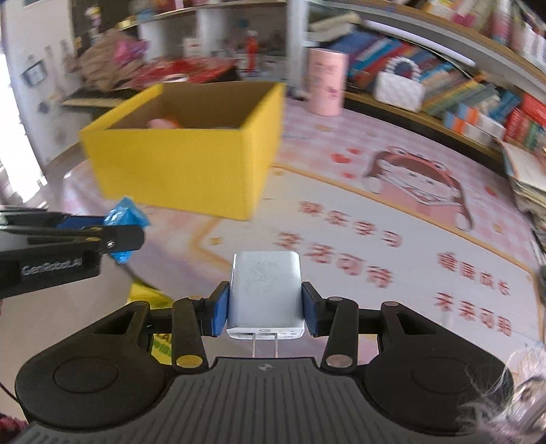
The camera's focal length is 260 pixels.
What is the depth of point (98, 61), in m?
0.815
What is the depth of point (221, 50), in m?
0.820
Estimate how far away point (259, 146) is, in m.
0.291
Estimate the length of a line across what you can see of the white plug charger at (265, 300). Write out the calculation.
Actual span ≈ 4.7 cm
Edges: (264, 251), (266, 340)
Apparent span = √((266 - 264)² + (340 - 251)²) = 89 px
